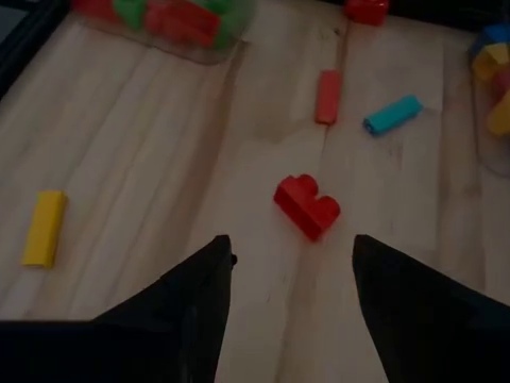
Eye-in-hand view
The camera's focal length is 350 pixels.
**Question:** Give me the fingertip distance to the red block near (313, 212).
**Answer:** ~8.7 inches

**Question:** How far apart sideways are the gripper tips and the long yellow block near (47, 216), and in what direction?
**Answer:** Left: 8.8 inches

**Question:** Along the approach direction, how far must the gripper still advance to reach the long yellow block near (47, 216)?
**Answer:** ~8.2 inches

